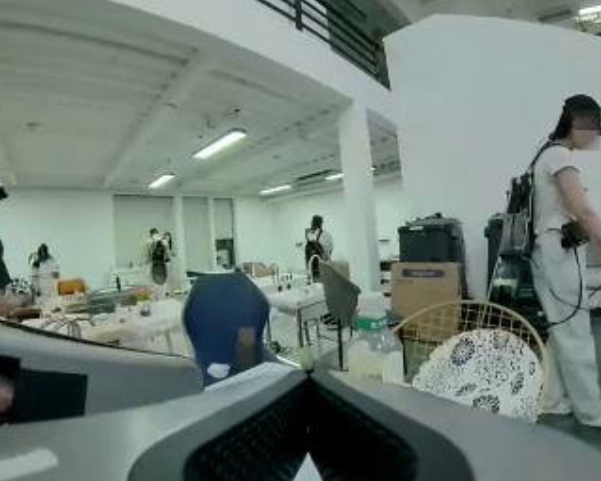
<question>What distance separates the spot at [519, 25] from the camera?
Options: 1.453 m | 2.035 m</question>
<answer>2.035 m</answer>
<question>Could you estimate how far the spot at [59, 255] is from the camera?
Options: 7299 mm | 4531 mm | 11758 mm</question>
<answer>4531 mm</answer>
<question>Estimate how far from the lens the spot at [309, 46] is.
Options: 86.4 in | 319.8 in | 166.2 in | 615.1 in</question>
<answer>86.4 in</answer>
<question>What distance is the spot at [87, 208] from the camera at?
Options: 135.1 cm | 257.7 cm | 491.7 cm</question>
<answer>491.7 cm</answer>
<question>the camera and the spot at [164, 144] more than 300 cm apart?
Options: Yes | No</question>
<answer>Yes</answer>
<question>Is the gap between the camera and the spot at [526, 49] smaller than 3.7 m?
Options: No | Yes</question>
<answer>Yes</answer>
